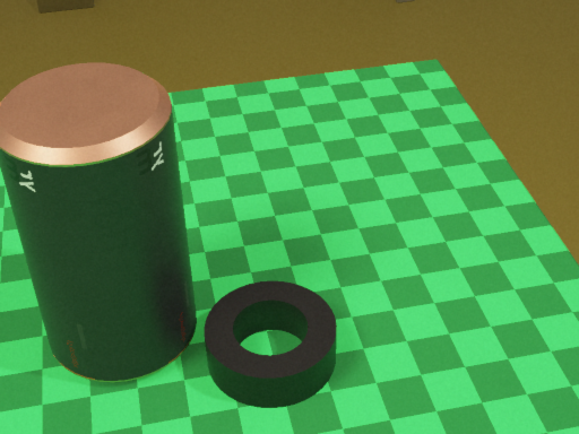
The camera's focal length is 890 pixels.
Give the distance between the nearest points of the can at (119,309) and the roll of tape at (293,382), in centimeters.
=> 0.8
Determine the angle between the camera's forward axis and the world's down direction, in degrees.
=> 50
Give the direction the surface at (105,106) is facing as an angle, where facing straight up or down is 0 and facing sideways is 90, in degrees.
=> 0
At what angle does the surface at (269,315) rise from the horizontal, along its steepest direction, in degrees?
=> 90
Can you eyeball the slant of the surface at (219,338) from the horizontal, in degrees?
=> 0
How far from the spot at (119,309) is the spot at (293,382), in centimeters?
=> 7.6
